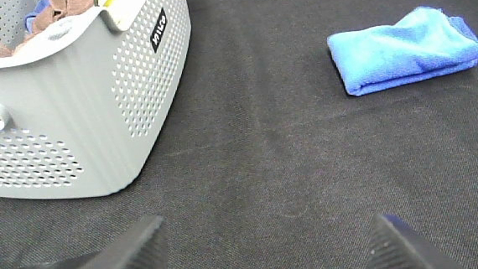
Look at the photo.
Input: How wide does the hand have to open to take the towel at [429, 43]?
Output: roughly 8.0 cm
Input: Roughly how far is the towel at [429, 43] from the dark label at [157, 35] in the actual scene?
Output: roughly 32.0 cm
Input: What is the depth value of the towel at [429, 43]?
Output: roughly 50.3 cm
